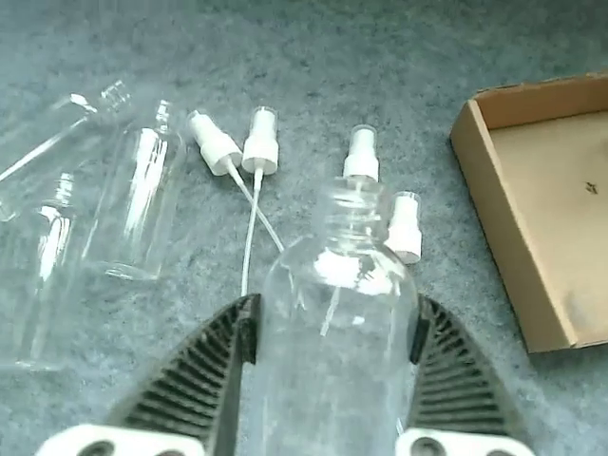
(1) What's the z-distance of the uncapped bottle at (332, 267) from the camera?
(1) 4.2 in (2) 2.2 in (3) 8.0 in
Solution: 1
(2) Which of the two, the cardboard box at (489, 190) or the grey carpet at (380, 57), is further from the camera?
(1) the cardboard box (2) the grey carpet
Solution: 2
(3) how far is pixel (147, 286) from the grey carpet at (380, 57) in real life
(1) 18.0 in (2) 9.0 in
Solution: 2
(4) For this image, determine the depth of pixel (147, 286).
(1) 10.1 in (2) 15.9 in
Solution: 1
